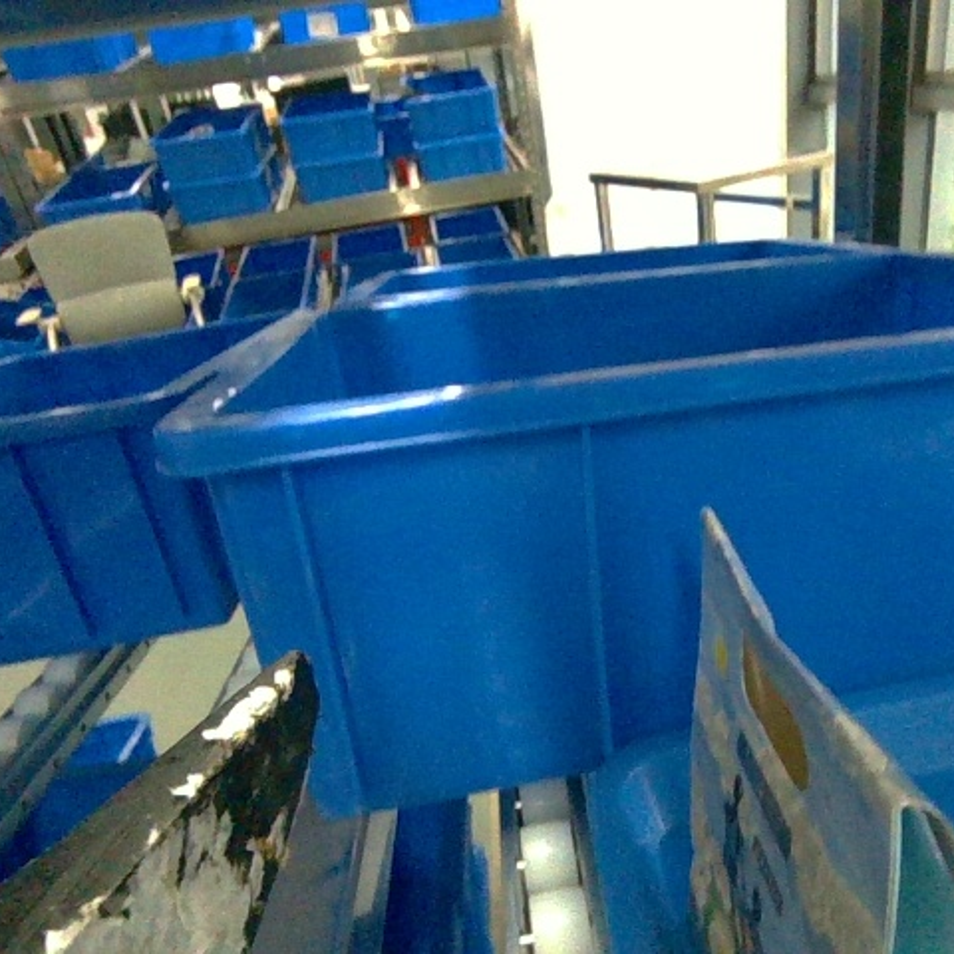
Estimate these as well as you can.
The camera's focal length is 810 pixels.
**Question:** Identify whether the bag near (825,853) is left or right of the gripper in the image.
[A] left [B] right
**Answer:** B

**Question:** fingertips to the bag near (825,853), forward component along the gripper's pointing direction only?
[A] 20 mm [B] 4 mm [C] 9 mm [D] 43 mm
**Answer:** A

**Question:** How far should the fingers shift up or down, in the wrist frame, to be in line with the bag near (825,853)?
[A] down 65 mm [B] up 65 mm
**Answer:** A

